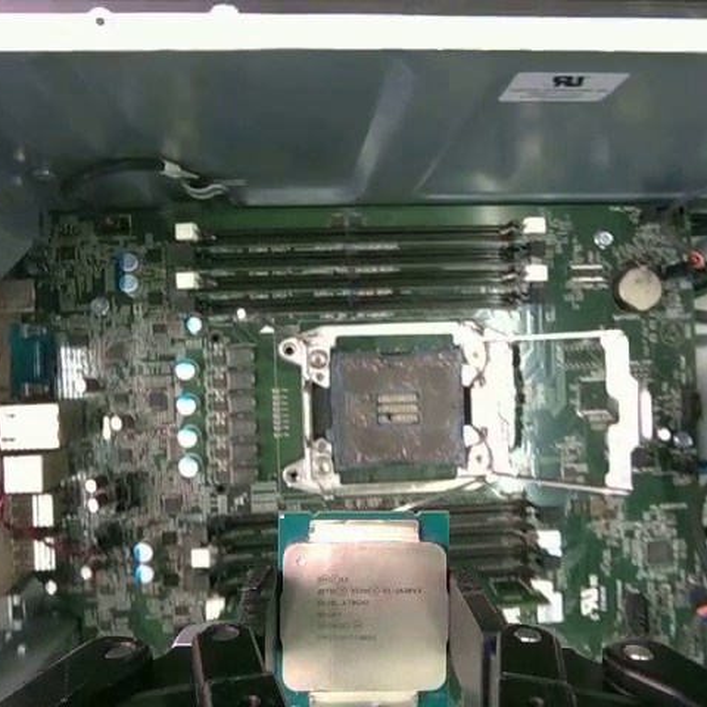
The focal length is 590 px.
depth from camera for the cpu seen at (363, 597)
Measure in inches. Tell me briefly.
It's 6 inches away.
gripper aperture needed for the empty socket seen at (394, 405)? Measure in inches. Tell me briefly.
I'd put it at 2 inches.
